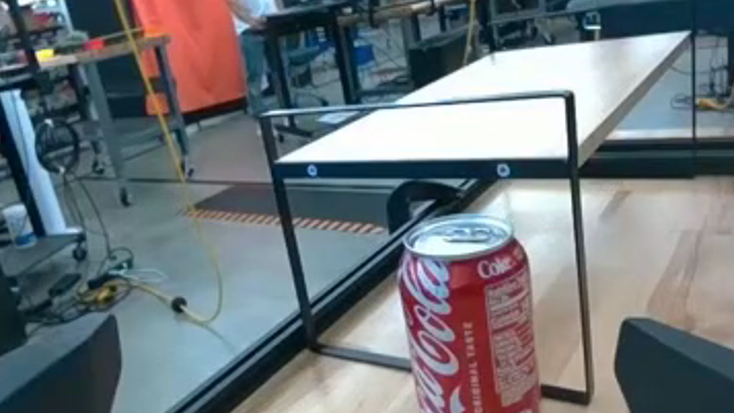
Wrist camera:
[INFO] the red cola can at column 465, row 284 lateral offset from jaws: Right by 0.061 m.
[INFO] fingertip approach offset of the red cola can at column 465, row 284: 0.186 m.
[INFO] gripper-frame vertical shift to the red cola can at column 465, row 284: Down by 0.074 m.
